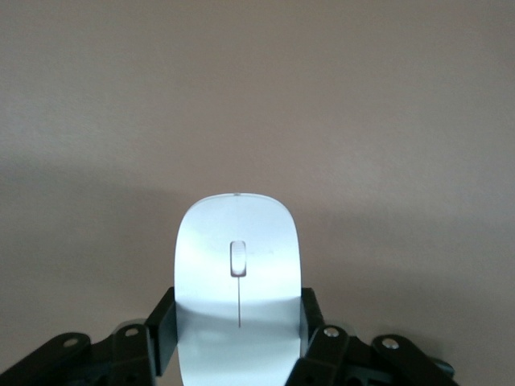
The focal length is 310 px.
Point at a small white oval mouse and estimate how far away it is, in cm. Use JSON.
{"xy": [236, 281], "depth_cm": 13.6}
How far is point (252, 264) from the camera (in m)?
0.136
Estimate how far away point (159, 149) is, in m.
0.278
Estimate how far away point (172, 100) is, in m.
0.277
